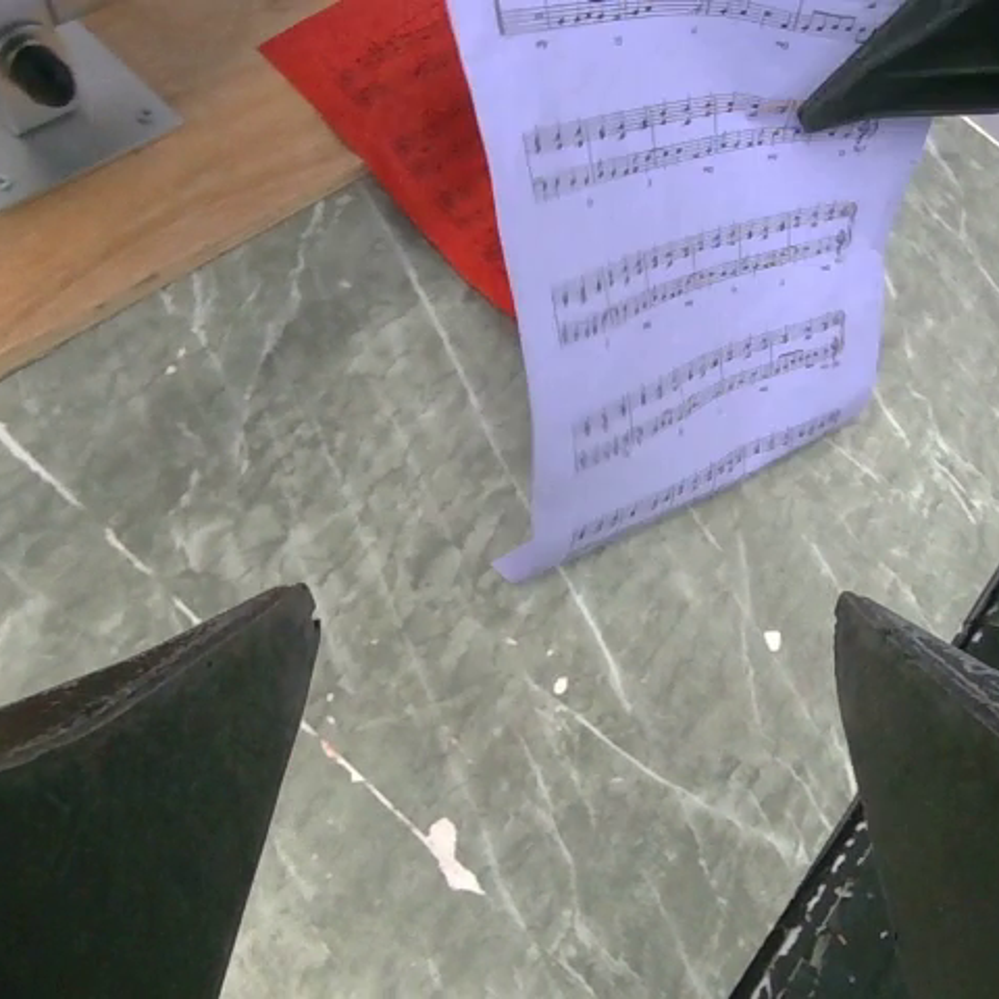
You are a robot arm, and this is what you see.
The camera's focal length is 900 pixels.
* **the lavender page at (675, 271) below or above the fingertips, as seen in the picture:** Above
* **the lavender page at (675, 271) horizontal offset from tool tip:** Right 31 mm
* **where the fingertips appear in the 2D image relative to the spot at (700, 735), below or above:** Above
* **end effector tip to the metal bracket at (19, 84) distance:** 401 mm
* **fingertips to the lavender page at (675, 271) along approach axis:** 222 mm
